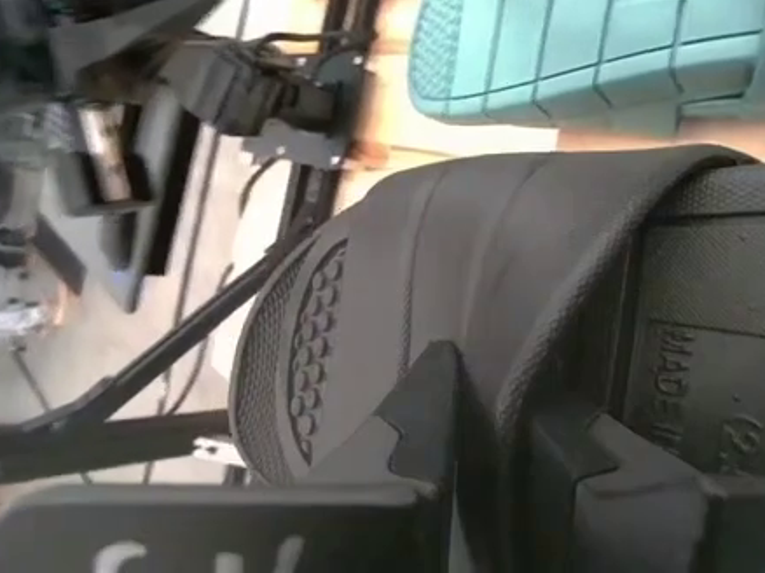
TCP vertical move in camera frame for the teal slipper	up
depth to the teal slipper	20.1 centimeters
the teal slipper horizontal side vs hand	right
